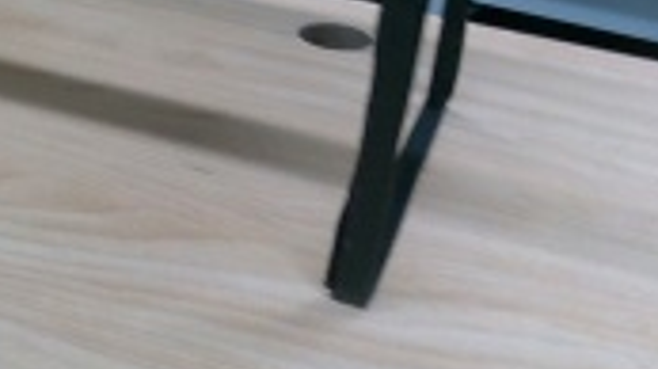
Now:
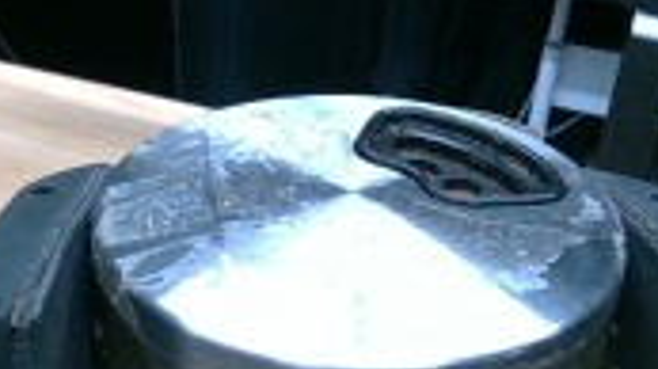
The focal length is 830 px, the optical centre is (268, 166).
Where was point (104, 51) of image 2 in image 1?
out of view
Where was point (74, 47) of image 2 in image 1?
out of view
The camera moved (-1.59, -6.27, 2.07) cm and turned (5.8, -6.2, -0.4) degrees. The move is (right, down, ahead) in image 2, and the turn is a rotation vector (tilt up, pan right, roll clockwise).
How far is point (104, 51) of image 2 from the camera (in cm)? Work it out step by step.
Same point in image 1: out of view, so can't triangulate
Depth by eye ≈ 165.7 cm
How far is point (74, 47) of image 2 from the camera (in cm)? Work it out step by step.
Same point in image 1: out of view, so can't triangulate
Depth by eye ≈ 166.2 cm
